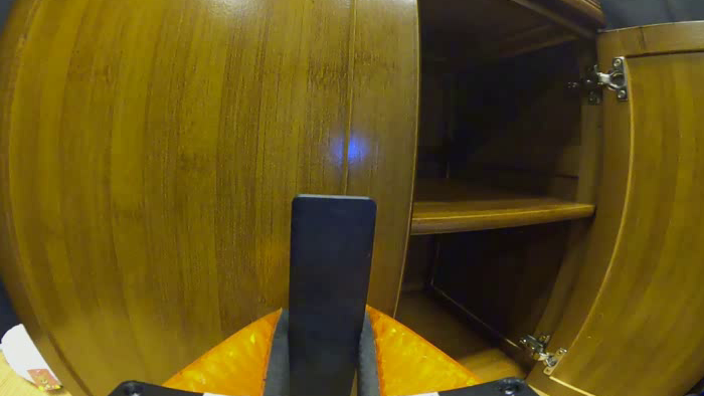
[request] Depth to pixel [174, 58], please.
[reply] 13.9 cm
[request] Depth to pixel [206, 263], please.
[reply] 16.1 cm
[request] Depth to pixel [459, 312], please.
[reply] 53.8 cm
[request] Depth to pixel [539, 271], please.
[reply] 36.7 cm
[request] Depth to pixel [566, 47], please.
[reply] 28.5 cm
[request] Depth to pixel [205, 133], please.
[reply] 15.0 cm
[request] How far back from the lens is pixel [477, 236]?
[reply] 51.6 cm
